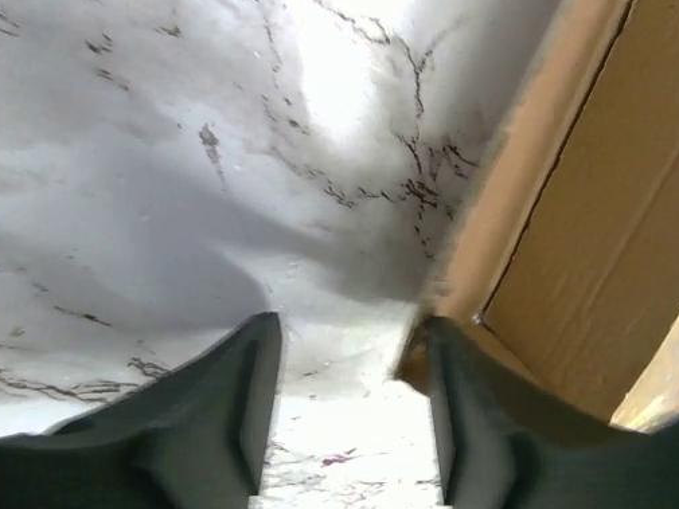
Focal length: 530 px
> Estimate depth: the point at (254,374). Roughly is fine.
12 centimeters
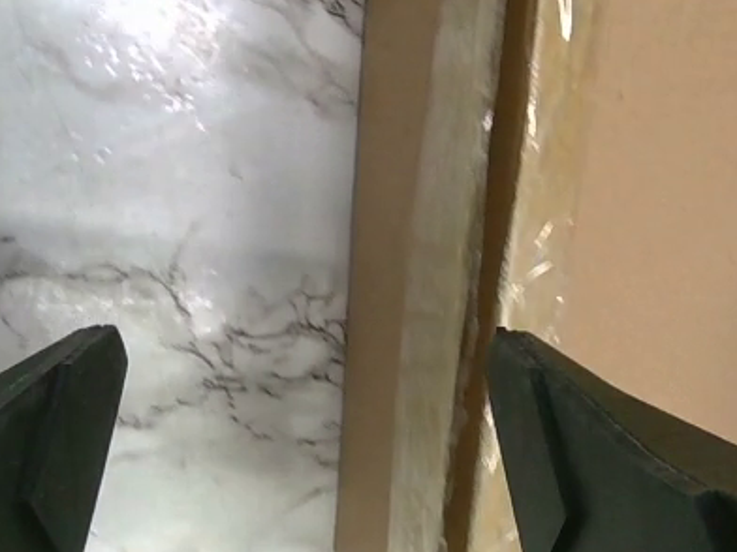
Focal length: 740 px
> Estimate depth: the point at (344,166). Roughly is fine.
21 centimeters
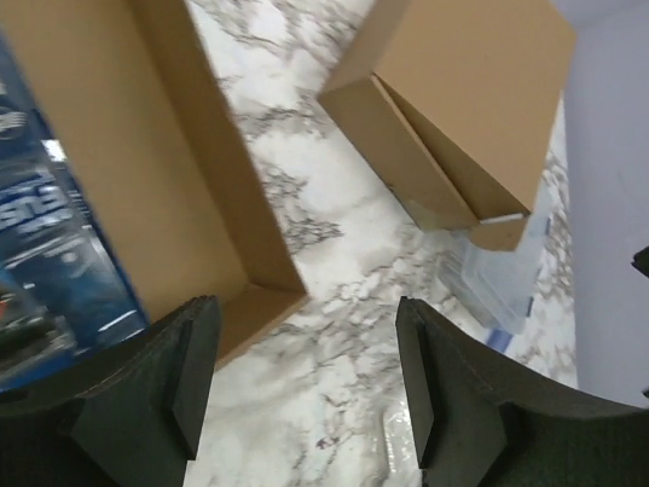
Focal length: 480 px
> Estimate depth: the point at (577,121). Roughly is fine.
81 centimeters
